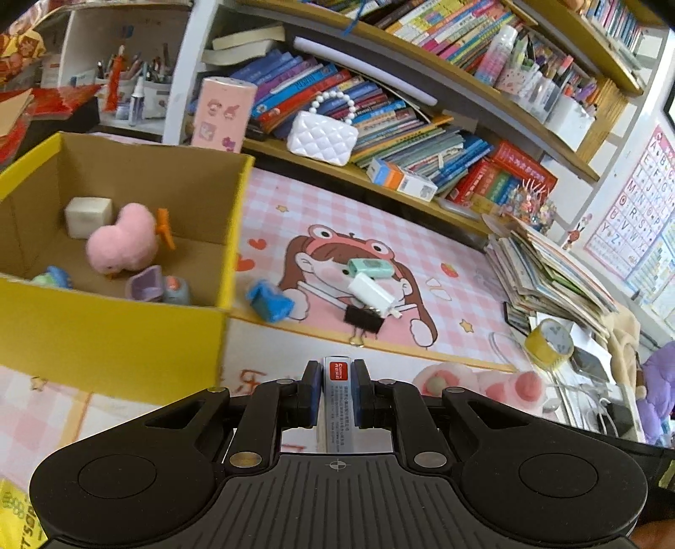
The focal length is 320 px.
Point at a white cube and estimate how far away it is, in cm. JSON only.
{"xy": [88, 216], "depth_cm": 25.9}
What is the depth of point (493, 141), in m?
0.655
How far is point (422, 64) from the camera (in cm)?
52.3
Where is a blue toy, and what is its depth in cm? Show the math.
Position in the image: (270, 302)
Edge pixels: (250, 288), (287, 318)
Size in pixels = sqrt((287 - 250)^2 + (318 - 288)^2) = 48 px
Physical size ≈ 4.7 cm
Depth = focal length * physical size / size in pixels = 320 * 4.7 / 48 = 31.3 cm
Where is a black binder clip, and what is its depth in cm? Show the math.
Position in the image: (363, 320)
Edge pixels: (360, 346), (365, 308)
Size in pixels = sqrt((365 - 360)^2 + (346 - 308)^2) = 38 px
Physical size ≈ 4.2 cm
Depth = focal length * physical size / size in pixels = 320 * 4.2 / 38 = 35.4 cm
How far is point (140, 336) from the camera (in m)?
0.143
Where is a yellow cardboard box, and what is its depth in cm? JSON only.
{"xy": [126, 338], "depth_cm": 14.2}
